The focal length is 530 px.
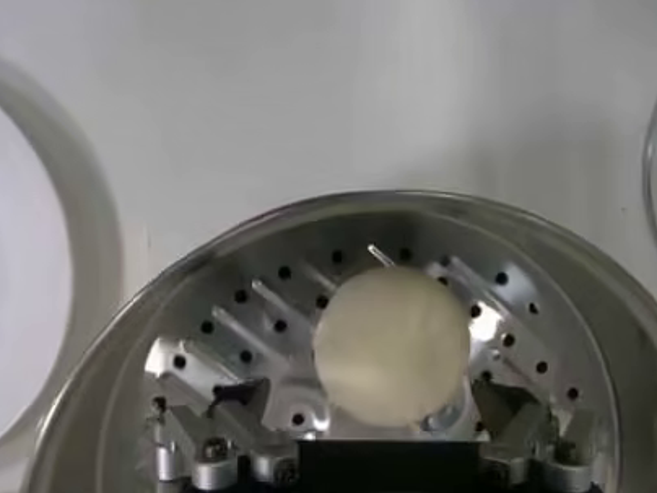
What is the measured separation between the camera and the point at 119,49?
0.399m

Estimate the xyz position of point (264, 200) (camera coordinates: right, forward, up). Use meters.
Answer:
(-0.049, 0.416, 0.035)

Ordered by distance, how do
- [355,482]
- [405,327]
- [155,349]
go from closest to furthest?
[355,482] < [405,327] < [155,349]

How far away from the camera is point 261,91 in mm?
412

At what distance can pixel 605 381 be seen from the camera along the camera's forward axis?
28.1 cm

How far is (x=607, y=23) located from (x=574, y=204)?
0.497ft

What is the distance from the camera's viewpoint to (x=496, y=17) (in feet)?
1.405

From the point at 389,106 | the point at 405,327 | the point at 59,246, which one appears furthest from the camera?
the point at 389,106

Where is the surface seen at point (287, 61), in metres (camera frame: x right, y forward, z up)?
(-0.031, 0.412, 0.141)

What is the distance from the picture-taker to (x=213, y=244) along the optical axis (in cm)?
19.7

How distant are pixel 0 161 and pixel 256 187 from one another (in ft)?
0.579

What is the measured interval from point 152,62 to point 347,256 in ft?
0.778

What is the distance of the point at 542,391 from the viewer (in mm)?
284

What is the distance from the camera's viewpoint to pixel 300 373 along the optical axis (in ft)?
0.898

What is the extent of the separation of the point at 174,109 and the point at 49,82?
8.9 centimetres

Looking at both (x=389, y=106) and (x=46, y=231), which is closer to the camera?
(x=46, y=231)

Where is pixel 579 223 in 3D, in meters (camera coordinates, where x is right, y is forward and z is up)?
(0.214, 0.444, 0.019)

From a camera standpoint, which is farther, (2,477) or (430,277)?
(2,477)

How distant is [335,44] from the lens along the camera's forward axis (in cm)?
41.6

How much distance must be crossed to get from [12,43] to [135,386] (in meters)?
0.280

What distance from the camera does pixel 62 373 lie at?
407 mm

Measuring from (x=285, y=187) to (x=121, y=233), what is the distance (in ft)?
0.421
